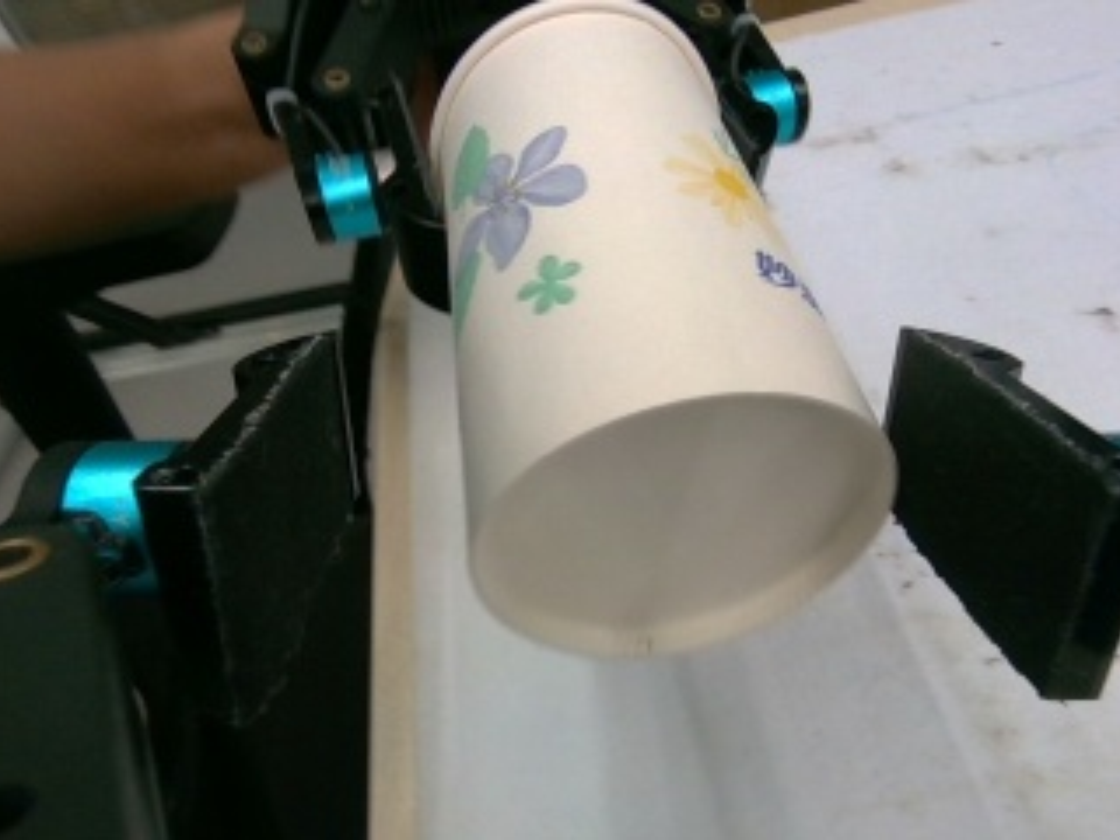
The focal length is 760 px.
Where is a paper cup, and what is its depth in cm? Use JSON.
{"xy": [684, 467], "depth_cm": 8.7}
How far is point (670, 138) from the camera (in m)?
0.105
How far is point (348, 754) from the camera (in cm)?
20.9
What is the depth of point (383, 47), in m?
0.156
